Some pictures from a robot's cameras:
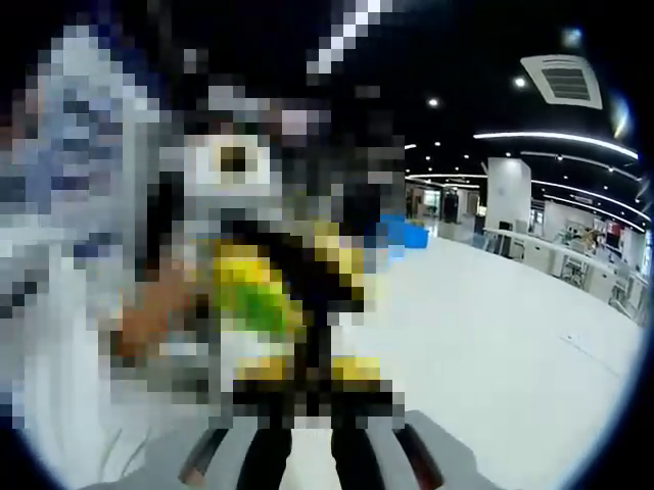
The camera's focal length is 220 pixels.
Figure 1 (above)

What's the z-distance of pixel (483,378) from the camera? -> Approx. 0.193 meters
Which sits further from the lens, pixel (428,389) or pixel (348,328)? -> Pixel (348,328)
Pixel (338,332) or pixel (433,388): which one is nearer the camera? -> Pixel (433,388)
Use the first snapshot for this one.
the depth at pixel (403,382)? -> Approx. 0.220 meters
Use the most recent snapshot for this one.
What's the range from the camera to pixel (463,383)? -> Approx. 0.196 meters
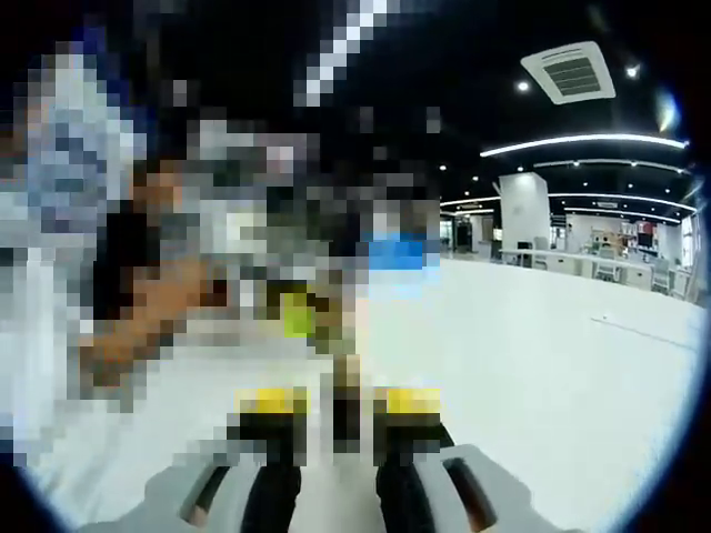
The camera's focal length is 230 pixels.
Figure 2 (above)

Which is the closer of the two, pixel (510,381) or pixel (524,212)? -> Pixel (510,381)
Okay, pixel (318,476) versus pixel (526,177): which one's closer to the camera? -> Pixel (318,476)
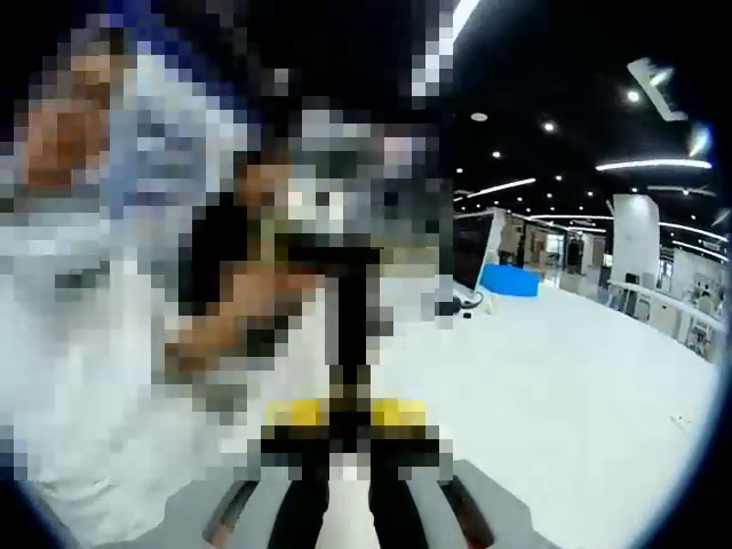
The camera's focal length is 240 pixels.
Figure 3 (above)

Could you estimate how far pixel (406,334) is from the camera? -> Approx. 0.444 meters
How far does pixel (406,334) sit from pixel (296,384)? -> Approx. 0.245 meters
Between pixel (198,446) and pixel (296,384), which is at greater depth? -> Pixel (296,384)
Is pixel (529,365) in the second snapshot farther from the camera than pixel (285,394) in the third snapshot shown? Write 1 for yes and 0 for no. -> 0
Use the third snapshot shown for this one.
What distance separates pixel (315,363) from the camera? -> Approx. 0.326 meters
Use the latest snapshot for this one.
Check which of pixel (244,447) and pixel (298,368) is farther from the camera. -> Pixel (298,368)
